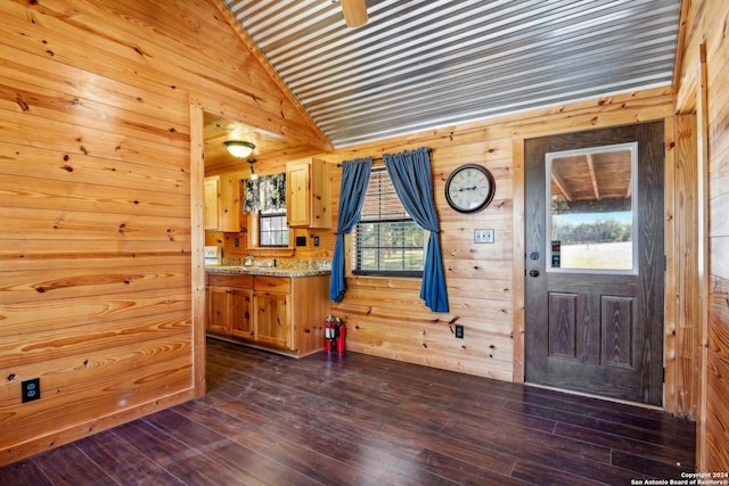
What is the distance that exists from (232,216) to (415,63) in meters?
3.57

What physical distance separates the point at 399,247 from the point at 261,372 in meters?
1.87

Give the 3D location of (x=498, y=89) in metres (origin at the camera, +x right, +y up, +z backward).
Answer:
(1.12, 1.28, -3.06)

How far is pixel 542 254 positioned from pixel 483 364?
1.14 meters

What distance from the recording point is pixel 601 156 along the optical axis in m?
2.89

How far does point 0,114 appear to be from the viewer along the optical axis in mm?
2029

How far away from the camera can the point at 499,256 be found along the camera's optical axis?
10.8 ft

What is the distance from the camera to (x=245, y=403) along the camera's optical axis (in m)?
2.79

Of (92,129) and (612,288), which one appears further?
(612,288)

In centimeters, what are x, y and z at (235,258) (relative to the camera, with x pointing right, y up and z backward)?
(-197, -24, -557)

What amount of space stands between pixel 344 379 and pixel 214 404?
3.56ft

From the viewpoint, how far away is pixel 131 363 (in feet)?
8.34

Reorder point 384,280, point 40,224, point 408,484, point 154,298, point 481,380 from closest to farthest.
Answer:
point 408,484, point 40,224, point 154,298, point 481,380, point 384,280

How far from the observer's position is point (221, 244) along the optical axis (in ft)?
18.9

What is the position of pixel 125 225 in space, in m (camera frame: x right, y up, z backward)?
(-1.64, 0.12, -2.52)

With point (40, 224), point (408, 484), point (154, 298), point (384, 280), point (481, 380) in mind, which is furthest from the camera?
point (384, 280)

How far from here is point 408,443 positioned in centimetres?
221

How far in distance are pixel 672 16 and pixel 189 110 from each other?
10.9ft

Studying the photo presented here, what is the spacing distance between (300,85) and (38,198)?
7.62ft

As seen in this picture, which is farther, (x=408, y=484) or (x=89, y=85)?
(x=89, y=85)

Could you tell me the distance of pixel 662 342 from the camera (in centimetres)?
267

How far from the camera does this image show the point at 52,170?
2.21 metres

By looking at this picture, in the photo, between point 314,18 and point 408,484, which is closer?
point 408,484
